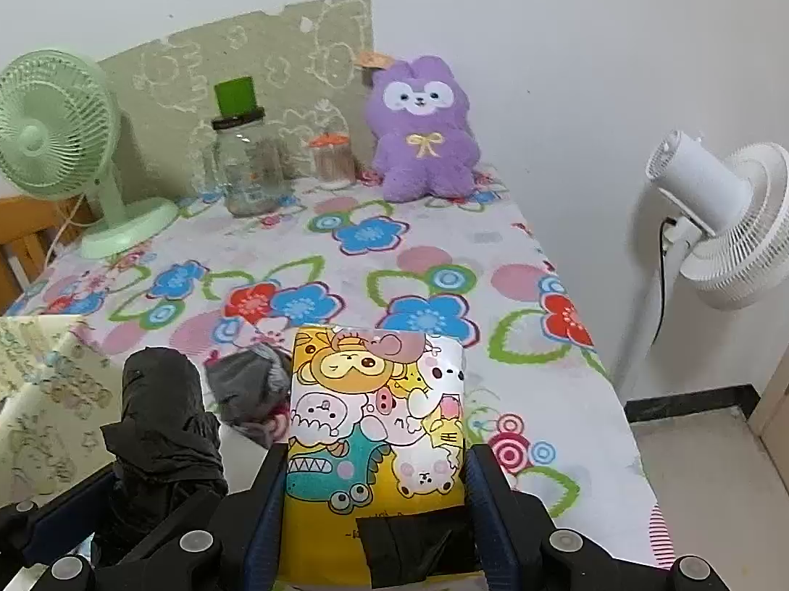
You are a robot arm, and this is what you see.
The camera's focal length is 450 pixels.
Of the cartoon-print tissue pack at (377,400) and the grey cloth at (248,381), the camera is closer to the cartoon-print tissue pack.
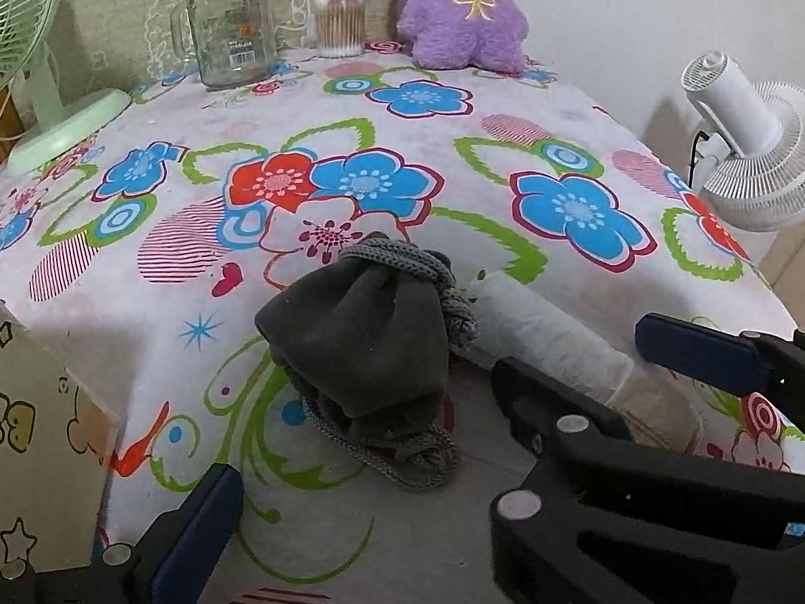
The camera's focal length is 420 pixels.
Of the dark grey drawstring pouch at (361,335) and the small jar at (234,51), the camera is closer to the dark grey drawstring pouch.
